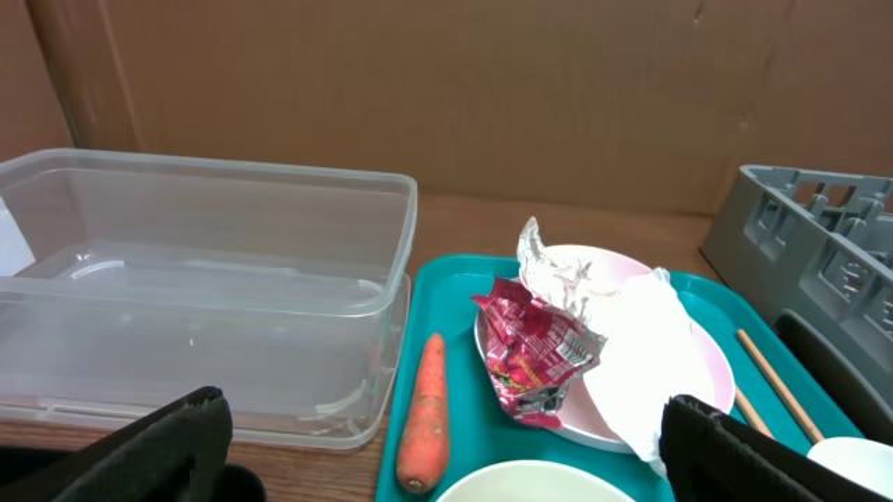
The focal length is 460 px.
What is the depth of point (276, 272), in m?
0.423
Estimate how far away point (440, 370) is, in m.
0.309
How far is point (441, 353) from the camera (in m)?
0.327
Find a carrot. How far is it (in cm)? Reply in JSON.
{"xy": [423, 455], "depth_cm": 24.0}
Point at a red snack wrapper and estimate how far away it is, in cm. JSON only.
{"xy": [544, 347], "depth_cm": 29.8}
